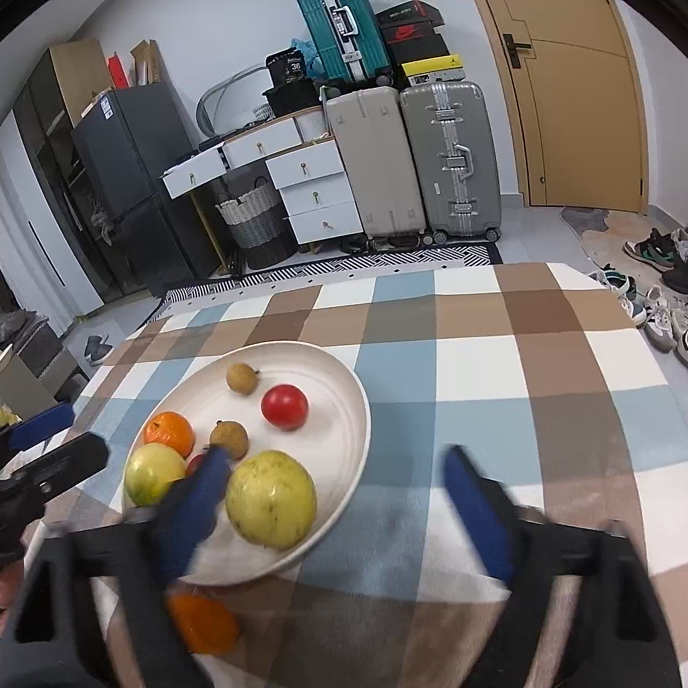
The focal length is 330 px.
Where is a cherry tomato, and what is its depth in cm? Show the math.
Position in the image: (283, 405)
Edges: (263, 395), (306, 417)
Size in the image = √((306 - 263)² + (417 - 395)²) = 48 px
Physical size ≈ 3.7 cm
Distance = focal length × physical size / size in the image = 330 × 3.7 / 48 = 25.4 cm
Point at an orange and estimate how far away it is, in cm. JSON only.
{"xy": [168, 428], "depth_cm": 25.4}
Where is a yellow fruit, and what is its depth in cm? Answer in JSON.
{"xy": [271, 498], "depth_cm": 16.4}
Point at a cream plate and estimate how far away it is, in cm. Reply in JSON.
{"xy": [333, 440], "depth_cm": 24.3}
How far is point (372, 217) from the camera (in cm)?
159.2
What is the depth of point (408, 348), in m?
0.299
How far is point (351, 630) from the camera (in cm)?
14.1
